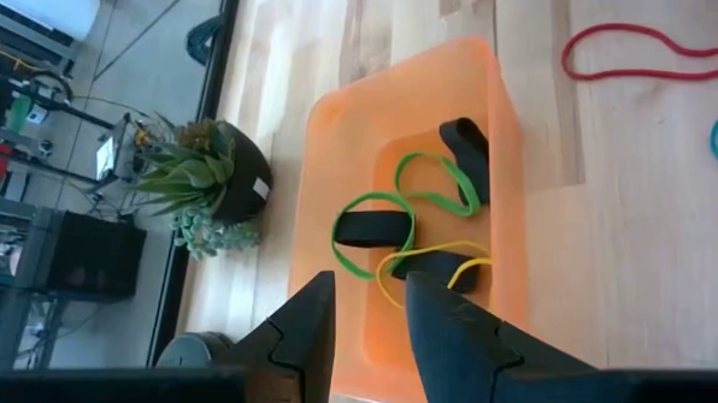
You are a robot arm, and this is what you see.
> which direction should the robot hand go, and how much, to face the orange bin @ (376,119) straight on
Shift it 1.8 centimetres to the right and 2.7 centimetres up.
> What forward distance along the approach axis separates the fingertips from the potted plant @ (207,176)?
21.0 centimetres.
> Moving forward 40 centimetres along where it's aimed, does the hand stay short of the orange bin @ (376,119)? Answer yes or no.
no
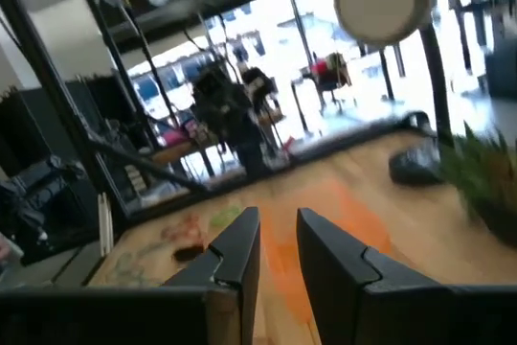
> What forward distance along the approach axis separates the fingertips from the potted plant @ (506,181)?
16.4 centimetres.
